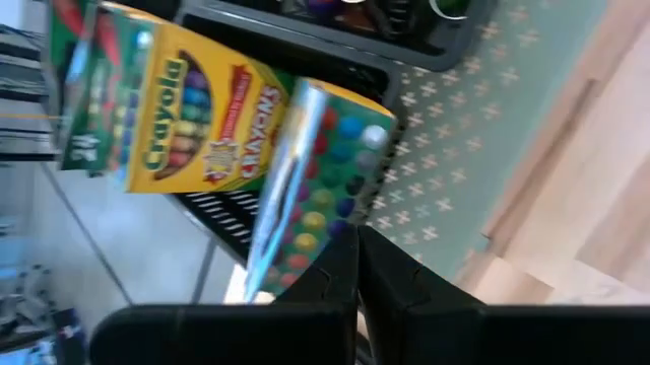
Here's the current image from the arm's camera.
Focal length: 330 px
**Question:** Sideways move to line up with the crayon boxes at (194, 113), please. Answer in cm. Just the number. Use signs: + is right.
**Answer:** -6.9

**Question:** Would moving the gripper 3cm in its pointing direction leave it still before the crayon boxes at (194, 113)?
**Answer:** Yep.

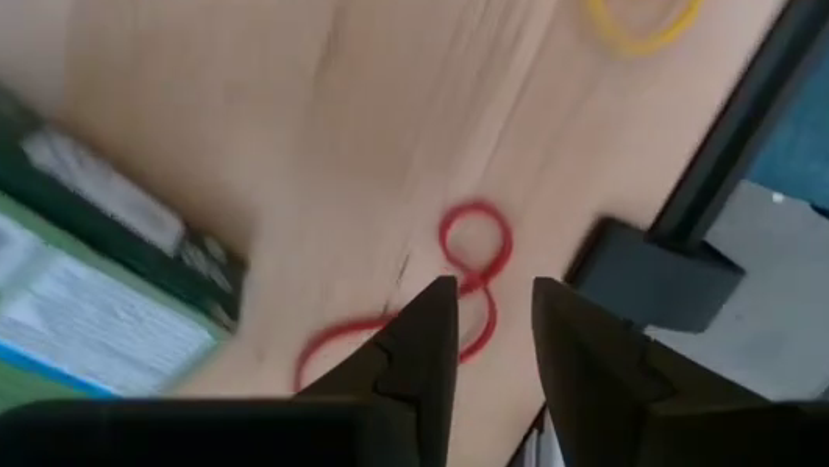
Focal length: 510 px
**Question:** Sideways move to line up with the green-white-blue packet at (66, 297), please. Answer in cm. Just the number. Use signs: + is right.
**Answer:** -8.3

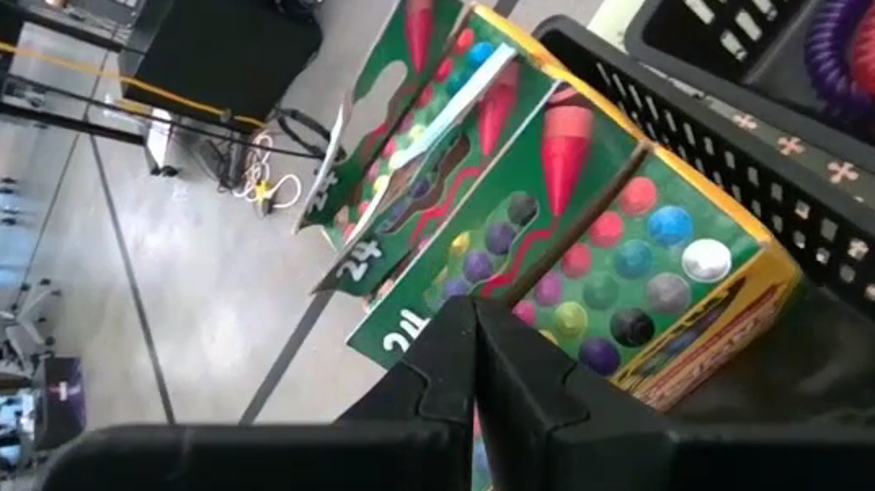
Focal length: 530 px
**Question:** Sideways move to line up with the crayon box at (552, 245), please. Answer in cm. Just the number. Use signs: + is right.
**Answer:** +1.8

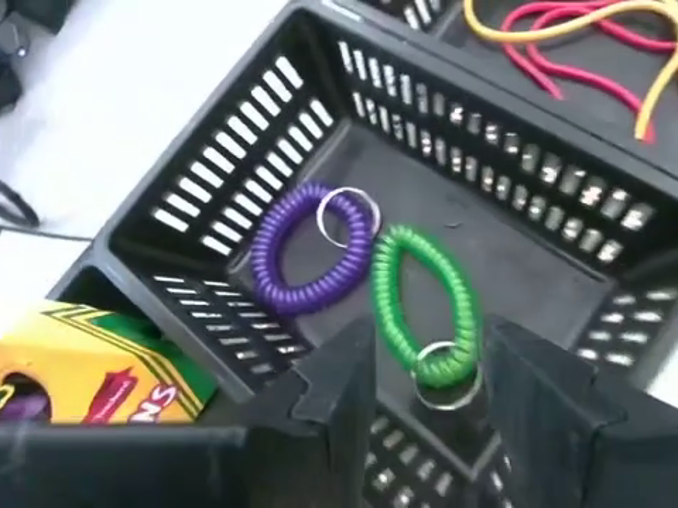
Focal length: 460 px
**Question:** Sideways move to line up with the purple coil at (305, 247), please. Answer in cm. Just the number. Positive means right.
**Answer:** -4.6

